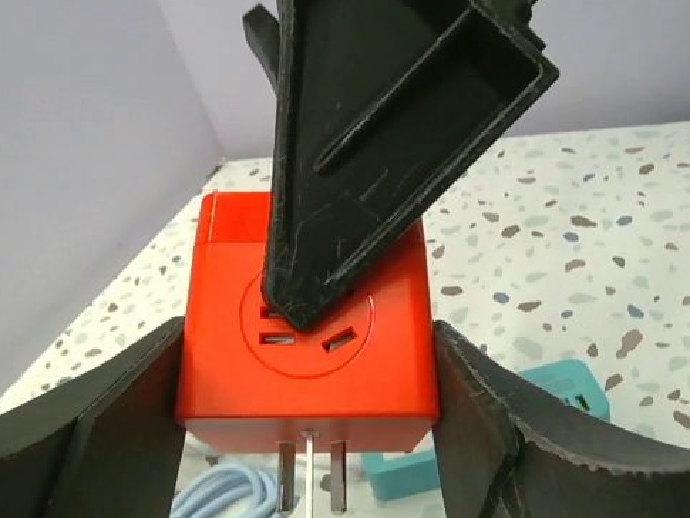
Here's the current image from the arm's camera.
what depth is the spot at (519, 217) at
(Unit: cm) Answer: 56.6 centimetres.
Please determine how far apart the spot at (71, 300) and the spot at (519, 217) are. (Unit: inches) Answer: Straight line: 21.2 inches.
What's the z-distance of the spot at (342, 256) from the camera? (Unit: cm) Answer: Looks like 12.6 centimetres.
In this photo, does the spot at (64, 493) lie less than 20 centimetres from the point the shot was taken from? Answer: Yes
